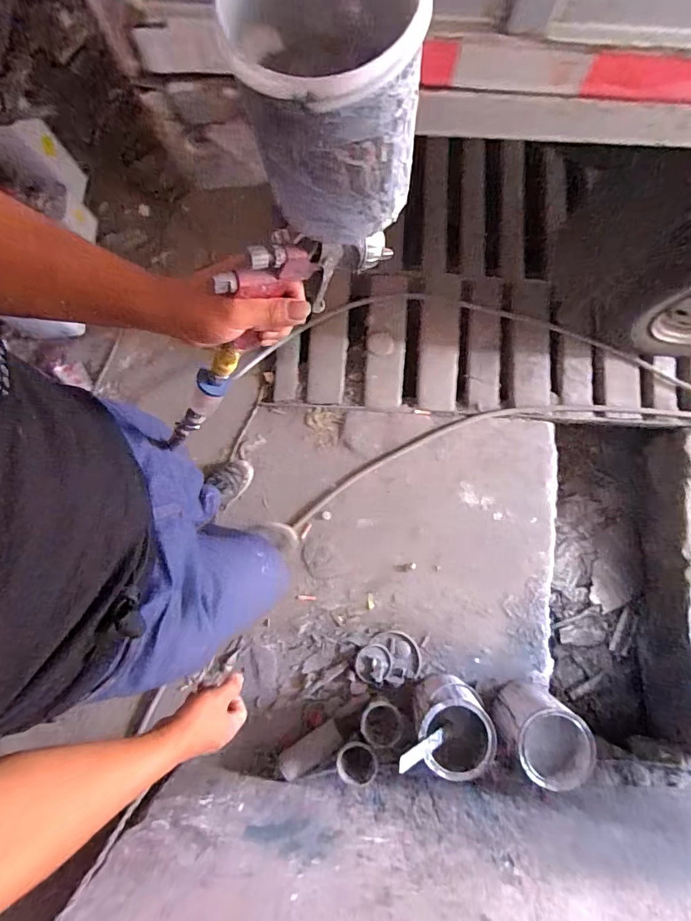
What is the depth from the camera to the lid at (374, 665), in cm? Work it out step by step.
Opposite edges: (373, 644), (373, 686)
Physical size parallel to the image plane ≈ 11.2 cm
Size in the image = 686 - 644 = 42 px
Focal length ≈ 460 px
Distance = focal length * physical size / size in the image = 460 * 11.2 / 42 = 122.7 cm
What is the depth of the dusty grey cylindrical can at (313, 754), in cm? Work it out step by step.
Opposite edges: (276, 775), (340, 732)
Physical size parallel to the image plane ≈ 19.1 cm
Size in the image = sqrt((340 - 276)^2 + (775 - 732)^2) = 77 px
Distance = focal length * physical size / size in the image = 460 * 19.1 / 77 = 114.1 cm
